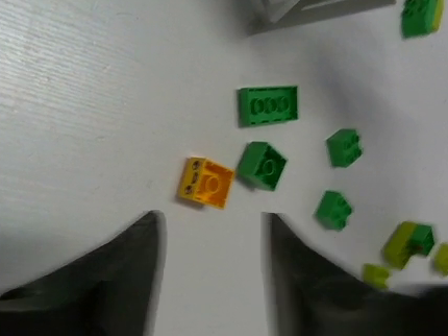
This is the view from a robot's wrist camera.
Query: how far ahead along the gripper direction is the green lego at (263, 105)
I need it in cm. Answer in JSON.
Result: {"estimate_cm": 18.7}
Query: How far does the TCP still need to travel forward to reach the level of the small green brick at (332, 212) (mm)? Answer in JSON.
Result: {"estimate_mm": 158}
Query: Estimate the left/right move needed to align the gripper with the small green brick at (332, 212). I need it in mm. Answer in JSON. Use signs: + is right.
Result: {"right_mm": 114}
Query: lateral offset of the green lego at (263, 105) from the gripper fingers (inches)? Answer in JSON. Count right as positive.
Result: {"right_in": 1.4}
